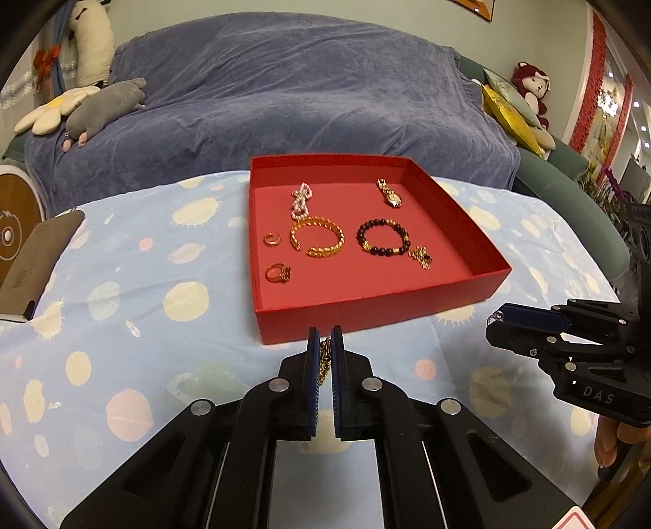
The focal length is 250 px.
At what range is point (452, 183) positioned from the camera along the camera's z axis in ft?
1.425

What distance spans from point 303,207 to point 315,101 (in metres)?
0.712

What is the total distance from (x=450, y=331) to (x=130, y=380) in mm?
284

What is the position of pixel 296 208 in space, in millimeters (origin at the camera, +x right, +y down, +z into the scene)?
(-38, -79, 297)

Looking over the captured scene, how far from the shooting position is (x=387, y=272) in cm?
25.3

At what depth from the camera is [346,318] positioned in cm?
18.1

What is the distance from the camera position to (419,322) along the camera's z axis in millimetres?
217

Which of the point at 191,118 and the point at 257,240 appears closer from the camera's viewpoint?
the point at 257,240

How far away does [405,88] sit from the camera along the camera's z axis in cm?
95.7

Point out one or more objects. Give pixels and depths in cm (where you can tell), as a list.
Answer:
- gold chain-link cuff (316, 241)
- dark beaded bracelet (383, 242)
- small gold watch (389, 194): 33.7 cm
- gold charm (420, 257): 26.8 cm
- pink pearl strand (301, 200)
- crinkly purple-blue throw (309, 94): 82.3 cm

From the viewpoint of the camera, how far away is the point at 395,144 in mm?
776

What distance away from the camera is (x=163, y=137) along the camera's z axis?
58.7cm

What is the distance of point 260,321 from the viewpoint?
0.159m

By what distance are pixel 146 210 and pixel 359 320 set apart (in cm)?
31.3

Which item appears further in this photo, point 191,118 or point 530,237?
point 191,118

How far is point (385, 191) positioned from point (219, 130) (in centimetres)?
59.4

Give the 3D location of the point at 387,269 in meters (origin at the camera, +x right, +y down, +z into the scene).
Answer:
(0.062, -0.004, 0.255)

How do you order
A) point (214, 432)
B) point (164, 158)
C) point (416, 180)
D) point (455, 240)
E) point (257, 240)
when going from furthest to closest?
point (164, 158) > point (416, 180) > point (455, 240) > point (257, 240) > point (214, 432)
